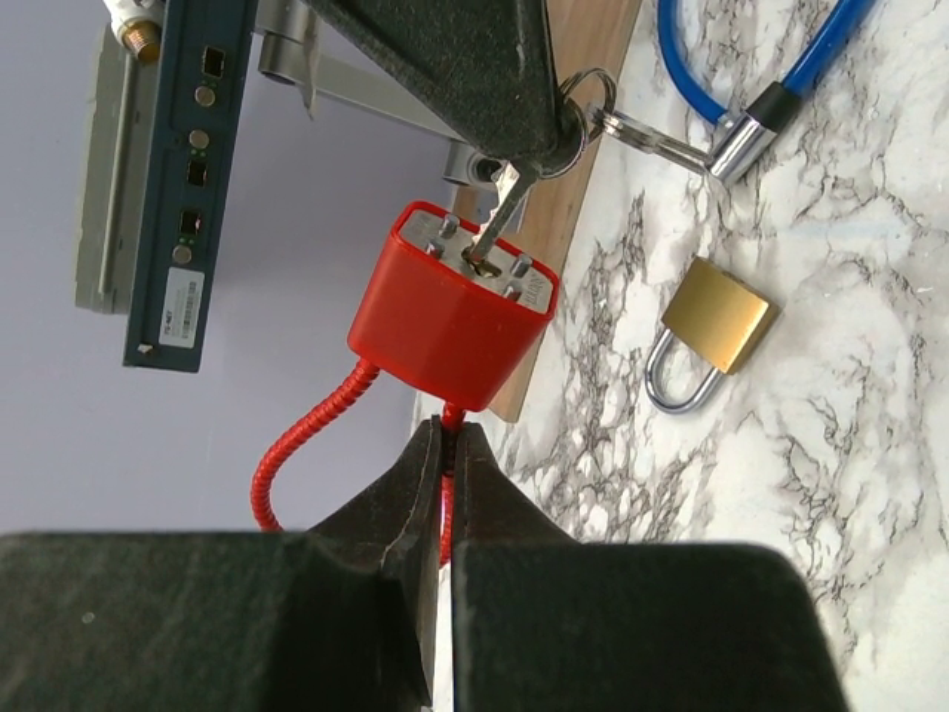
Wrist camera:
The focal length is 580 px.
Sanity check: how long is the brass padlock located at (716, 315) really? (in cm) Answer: 10.0
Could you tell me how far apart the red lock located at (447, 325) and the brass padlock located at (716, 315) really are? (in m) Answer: 0.299
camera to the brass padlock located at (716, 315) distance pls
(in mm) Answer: 362
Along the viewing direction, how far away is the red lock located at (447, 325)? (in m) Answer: 0.107
